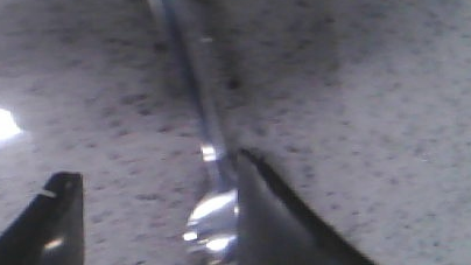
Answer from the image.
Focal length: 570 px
Prompt: remaining gripper advance to the spoon at <209, 237>? Reply in plain English.
Response: For the fingertips to be even with the spoon at <209, 237>, the arm must advance 6.2cm.

Prompt: Is the tool tip left of the spoon at <209, 237>?
Response: Yes

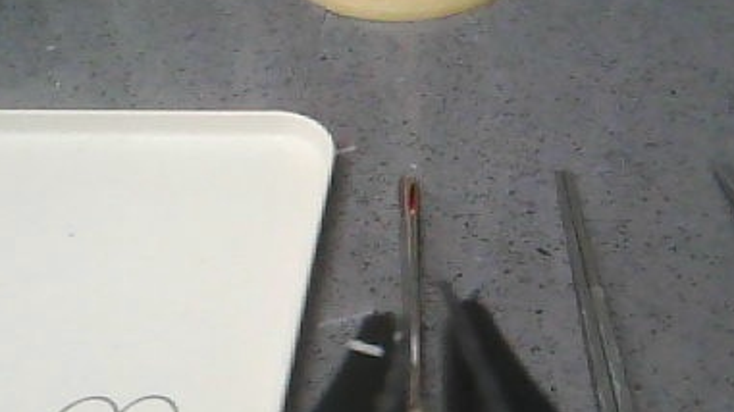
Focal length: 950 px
Prompt: remaining gripper advance to the tray at <54, 299>? Reply in plain English.
Response: For the fingertips to be even with the tray at <54, 299>, the arm must advance 24.2cm.

Prompt: Is the tool tip left of the tray at <54, 299>?
Response: No

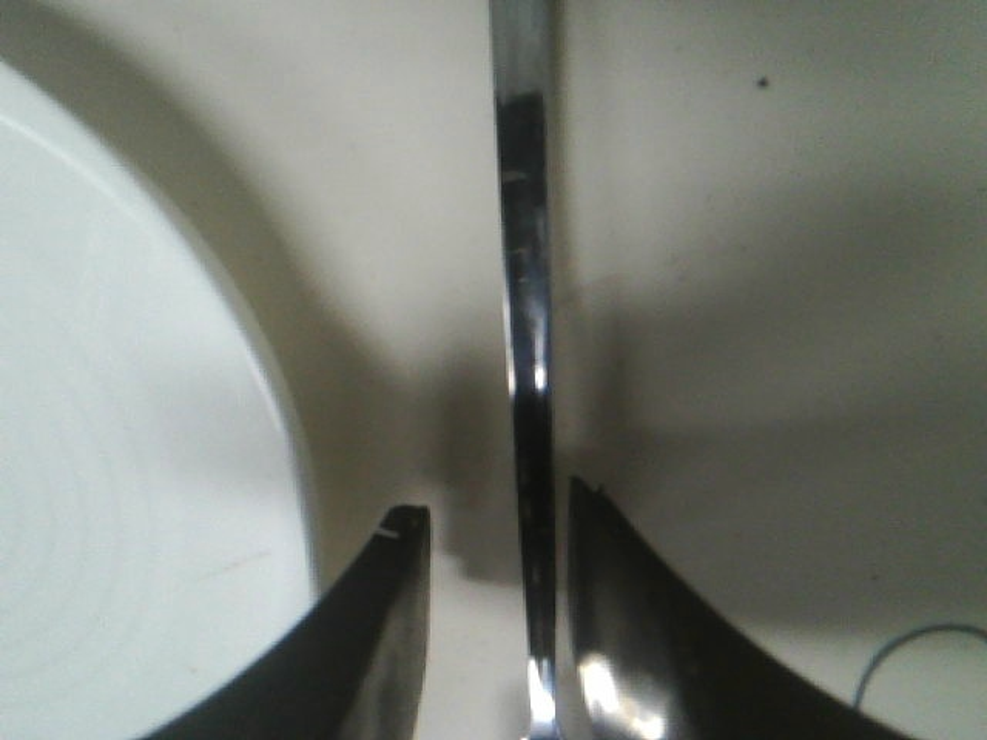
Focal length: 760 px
Prompt: remaining gripper advance to the plate at <156, 563>? Reply in plain English.
Response: For the fingertips to be even with the plate at <156, 563>, the arm must advance 2.4cm.

Prompt: Is the tool tip left of the plate at <156, 563>?
Response: No

